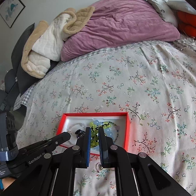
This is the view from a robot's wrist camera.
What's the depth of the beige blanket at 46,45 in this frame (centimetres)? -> Measured from the camera, the beige blanket at 46,45 is 52.7 cm away.
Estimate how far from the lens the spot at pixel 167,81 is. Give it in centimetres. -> The spot at pixel 167,81 is at a depth of 22.7 cm.
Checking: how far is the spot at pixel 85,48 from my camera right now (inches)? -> Relative to the camera, the spot at pixel 85,48 sits at a depth of 20.0 in.
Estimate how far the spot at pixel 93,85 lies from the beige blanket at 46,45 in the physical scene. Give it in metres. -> The 3D distance between the beige blanket at 46,45 and the spot at pixel 93,85 comes to 0.533 m.
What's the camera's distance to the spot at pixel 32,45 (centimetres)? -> The estimated depth of the spot at pixel 32,45 from the camera is 49.7 cm.
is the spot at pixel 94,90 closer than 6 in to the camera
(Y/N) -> N
